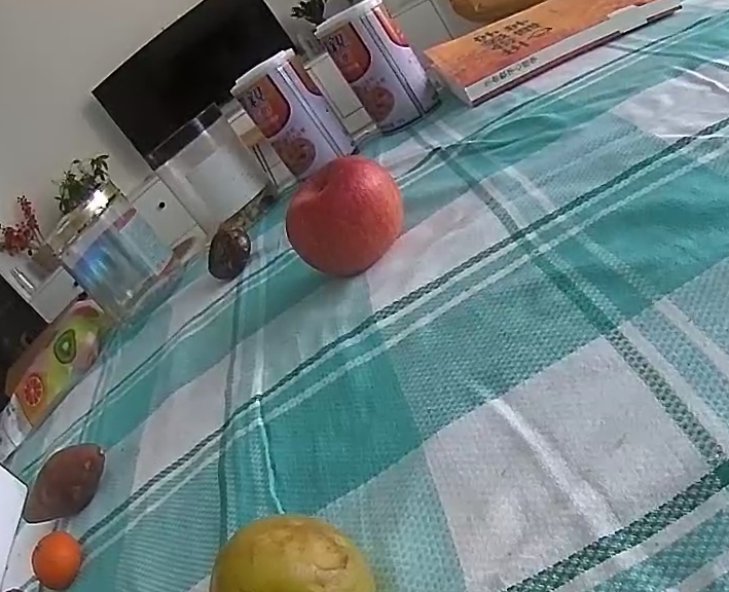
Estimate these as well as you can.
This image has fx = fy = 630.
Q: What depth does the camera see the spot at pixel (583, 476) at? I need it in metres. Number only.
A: 0.171
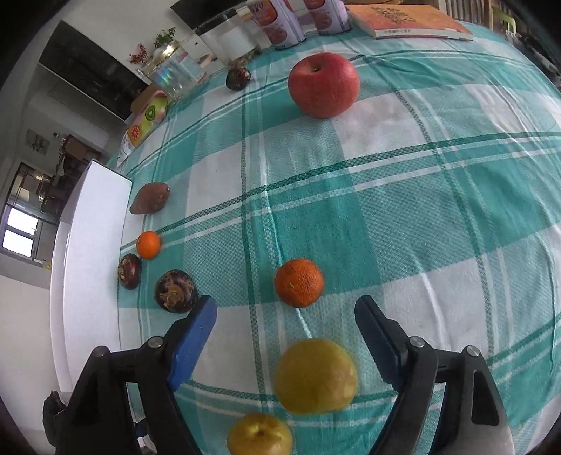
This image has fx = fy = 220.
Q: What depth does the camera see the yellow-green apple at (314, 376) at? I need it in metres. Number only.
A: 0.094
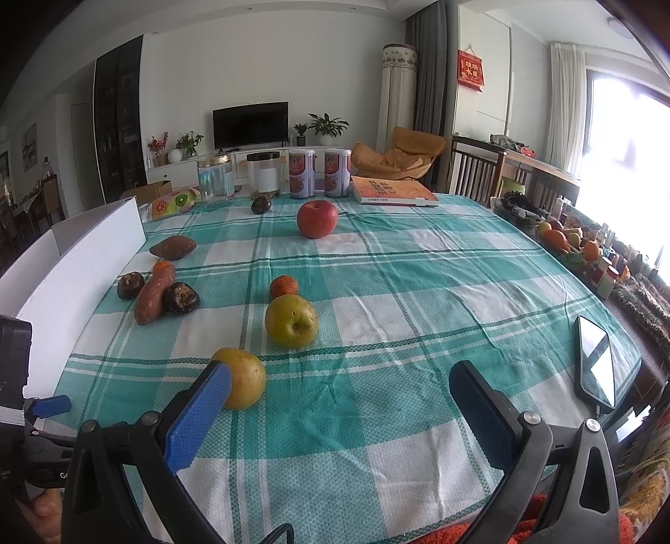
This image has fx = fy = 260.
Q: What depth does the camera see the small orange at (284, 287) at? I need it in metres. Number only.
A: 0.280
